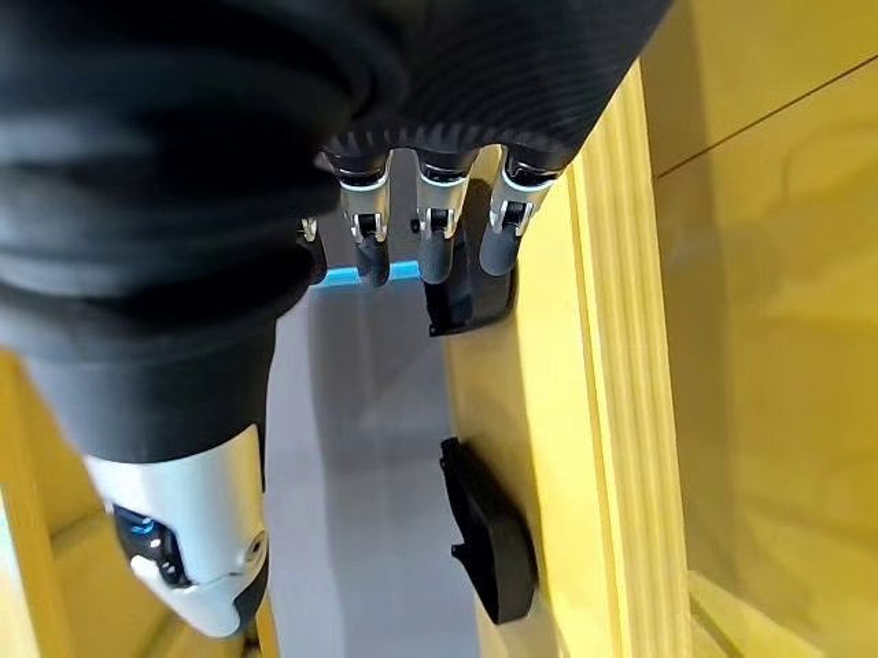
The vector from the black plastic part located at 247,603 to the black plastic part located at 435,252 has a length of 13.2 cm.
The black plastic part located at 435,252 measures 1.4 cm across.
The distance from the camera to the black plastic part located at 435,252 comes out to 17.4 cm.
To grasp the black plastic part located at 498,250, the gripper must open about 1.4 cm.
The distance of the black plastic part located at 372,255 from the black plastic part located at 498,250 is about 5.0 cm.
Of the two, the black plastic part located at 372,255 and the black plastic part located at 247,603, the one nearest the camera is the black plastic part located at 247,603.
